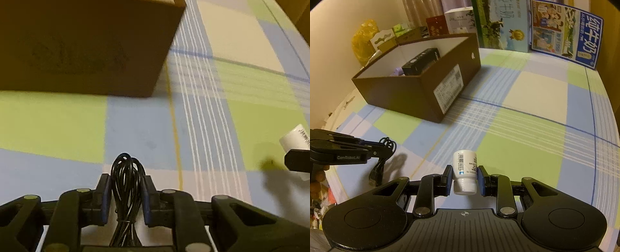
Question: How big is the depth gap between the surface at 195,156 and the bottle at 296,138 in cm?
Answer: Subtracting the depth of the bottle at 296,138 from that of the surface at 195,156 gives 5.4 centimeters.

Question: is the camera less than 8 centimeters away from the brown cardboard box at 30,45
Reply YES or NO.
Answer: NO

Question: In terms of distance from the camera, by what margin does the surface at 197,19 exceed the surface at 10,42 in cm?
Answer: How much farther the surface at 197,19 is than the surface at 10,42 from the camera: 21.8 centimeters.

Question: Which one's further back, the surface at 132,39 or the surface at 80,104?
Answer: Between the surface at 132,39 and the surface at 80,104, the greater distance from the camera belongs to the surface at 80,104.

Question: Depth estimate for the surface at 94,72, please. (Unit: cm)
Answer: The range from the camera to the surface at 94,72 is 21.8 centimeters.

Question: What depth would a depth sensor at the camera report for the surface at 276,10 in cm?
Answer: From the look of it, the surface at 276,10 is 54.3 centimeters from the camera.

